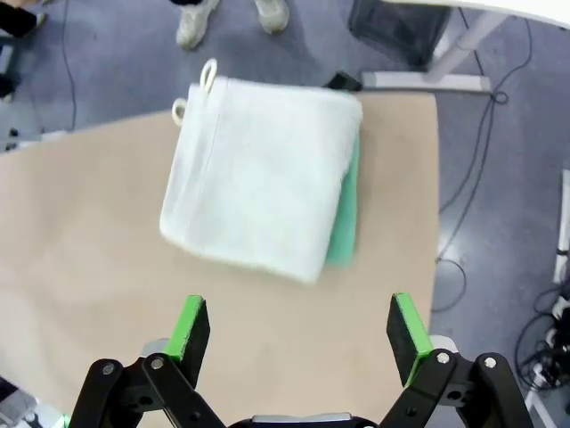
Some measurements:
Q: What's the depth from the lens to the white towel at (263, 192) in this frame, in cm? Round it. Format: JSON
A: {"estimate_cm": 32}
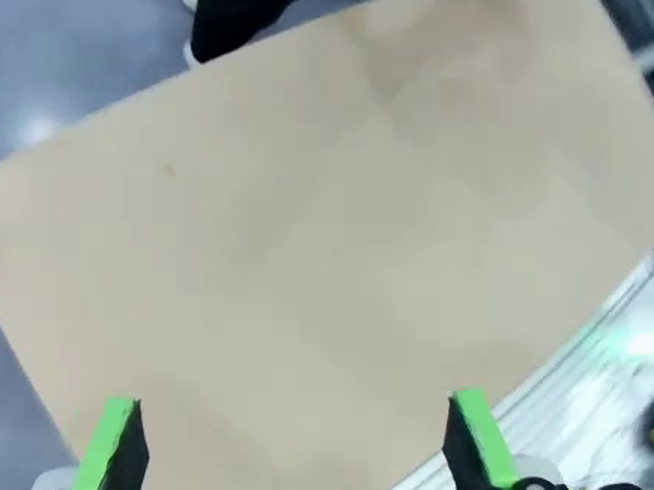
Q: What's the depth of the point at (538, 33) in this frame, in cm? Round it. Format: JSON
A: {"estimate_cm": 88}
